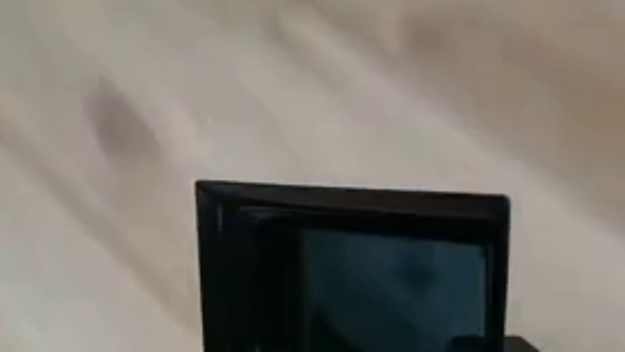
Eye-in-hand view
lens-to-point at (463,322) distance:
0.106 m
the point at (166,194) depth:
0.227 m
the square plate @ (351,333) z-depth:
0.118 m
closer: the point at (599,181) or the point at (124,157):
the point at (599,181)
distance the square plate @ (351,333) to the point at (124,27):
0.172 m
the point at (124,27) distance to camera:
0.257 m
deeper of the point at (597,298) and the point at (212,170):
the point at (212,170)
